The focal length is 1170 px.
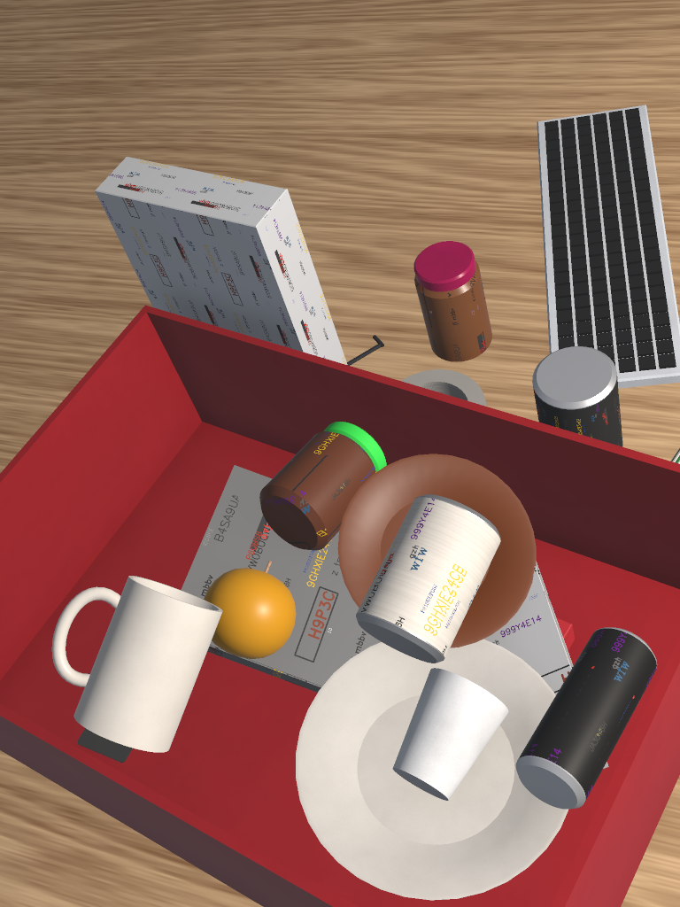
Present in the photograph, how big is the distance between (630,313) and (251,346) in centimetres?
40.0

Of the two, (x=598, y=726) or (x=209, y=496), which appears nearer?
(x=598, y=726)

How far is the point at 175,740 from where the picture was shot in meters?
1.023

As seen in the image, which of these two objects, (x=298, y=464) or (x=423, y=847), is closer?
(x=423, y=847)

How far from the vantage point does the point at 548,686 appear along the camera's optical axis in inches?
35.15

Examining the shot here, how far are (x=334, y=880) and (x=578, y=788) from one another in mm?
230

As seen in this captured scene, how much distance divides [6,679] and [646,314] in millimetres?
724

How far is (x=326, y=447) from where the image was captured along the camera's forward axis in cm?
98.3

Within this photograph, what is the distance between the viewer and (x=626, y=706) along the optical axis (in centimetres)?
83.7

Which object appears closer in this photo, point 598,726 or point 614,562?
point 598,726

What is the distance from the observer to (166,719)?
33.72 inches

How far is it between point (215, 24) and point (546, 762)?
134.8cm

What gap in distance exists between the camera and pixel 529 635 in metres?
0.919

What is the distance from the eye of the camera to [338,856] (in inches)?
32.87

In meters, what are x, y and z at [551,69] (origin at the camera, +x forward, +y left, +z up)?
(1.506, -0.272, 0.495)

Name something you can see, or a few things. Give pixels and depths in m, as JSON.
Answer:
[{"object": "jar", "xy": [320, 484], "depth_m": 0.959}, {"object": "keyboard", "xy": [607, 244], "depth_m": 1.258}]

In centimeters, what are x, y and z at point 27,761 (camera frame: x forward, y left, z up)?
(101.7, 27.2, -26.8)

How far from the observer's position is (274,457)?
120.1 centimetres
